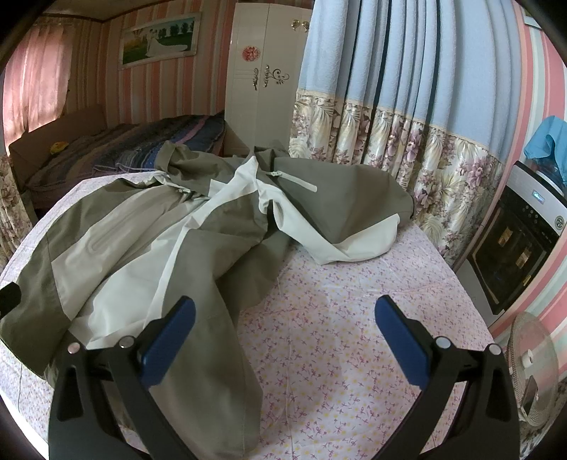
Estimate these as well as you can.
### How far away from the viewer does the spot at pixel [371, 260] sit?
13.1 inches

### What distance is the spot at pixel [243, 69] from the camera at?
77.4 inches

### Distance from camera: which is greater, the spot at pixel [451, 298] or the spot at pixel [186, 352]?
the spot at pixel [451, 298]

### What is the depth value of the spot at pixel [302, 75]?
20.6 inches

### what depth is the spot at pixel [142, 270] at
9.6 inches

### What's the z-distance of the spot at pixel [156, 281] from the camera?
9.0 inches

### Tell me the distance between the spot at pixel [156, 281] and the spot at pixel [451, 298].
17.2 inches

